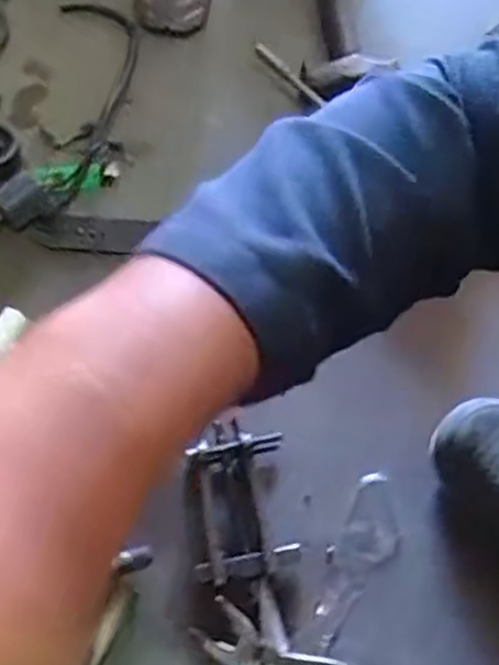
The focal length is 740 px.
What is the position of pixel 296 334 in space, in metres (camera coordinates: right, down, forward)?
(0.015, 0.001, 0.245)

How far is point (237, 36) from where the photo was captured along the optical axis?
0.77 m

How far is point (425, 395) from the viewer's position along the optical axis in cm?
67.2

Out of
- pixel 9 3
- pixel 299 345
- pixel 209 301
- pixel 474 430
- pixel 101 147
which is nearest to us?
pixel 209 301

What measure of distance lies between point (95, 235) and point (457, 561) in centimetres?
43.4

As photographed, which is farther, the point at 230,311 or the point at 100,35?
the point at 100,35

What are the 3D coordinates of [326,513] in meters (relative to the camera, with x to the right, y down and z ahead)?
(0.063, 0.149, 0.611)

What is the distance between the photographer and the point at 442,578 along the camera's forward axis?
59.2 cm

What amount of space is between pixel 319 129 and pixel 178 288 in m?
0.09

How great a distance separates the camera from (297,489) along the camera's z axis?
2.019 feet

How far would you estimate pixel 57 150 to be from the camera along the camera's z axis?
744mm

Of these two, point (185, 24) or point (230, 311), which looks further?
point (185, 24)

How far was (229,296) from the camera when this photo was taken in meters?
0.23

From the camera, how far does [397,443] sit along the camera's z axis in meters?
0.65

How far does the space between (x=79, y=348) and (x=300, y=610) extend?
0.42 m

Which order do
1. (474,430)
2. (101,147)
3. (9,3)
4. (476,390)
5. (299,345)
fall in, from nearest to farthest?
(299,345)
(474,430)
(476,390)
(101,147)
(9,3)

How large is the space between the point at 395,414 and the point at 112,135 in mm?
386

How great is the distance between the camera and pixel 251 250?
24.0cm

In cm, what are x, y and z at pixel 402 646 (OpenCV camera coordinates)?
(11.6, 23.8, 56.2)

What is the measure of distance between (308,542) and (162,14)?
0.57 metres

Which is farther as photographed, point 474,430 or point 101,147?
point 101,147

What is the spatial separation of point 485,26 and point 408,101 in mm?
879

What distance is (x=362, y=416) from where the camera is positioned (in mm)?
656
